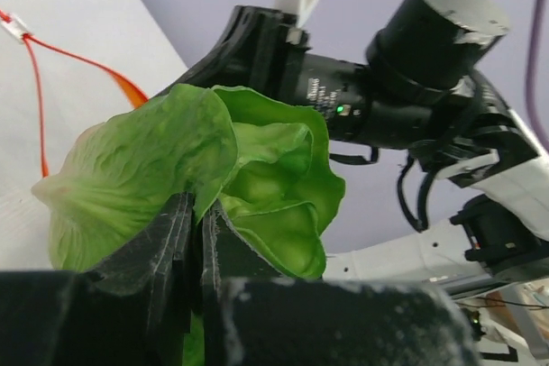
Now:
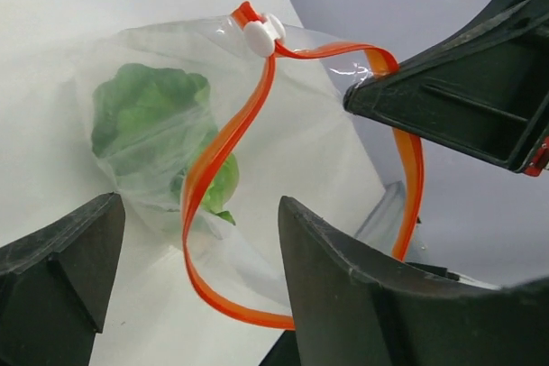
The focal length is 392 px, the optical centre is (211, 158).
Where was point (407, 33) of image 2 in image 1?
hidden
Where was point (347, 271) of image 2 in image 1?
on the gripper
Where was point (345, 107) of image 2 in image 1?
moved
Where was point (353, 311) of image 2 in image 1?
on the gripper
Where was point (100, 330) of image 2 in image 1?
on the gripper
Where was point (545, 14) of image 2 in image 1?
moved
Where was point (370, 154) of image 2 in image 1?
hidden
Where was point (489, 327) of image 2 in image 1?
on the gripper
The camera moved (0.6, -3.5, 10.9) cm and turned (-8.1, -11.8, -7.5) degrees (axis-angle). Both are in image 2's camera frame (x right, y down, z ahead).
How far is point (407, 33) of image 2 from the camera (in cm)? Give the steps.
In image 1: hidden, so can't triangulate
Depth by eye ≈ 62.8 cm
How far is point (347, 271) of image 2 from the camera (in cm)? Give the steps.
In image 1: it moves with the camera, so can't triangulate
Depth by eye ≈ 7.6 cm
